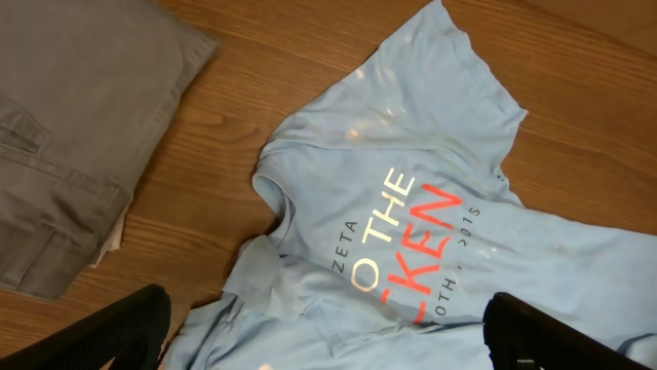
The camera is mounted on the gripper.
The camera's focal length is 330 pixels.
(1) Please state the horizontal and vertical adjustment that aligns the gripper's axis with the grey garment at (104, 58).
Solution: 18.1 cm to the left, 4.8 cm up
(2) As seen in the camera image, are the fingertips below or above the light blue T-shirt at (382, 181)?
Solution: below
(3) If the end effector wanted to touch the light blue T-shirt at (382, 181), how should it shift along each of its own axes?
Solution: 6.0 cm to the right, 9.1 cm down, 27.4 cm forward
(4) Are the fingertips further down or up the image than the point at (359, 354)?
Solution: up
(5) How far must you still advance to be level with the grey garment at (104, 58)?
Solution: approx. 21.1 cm
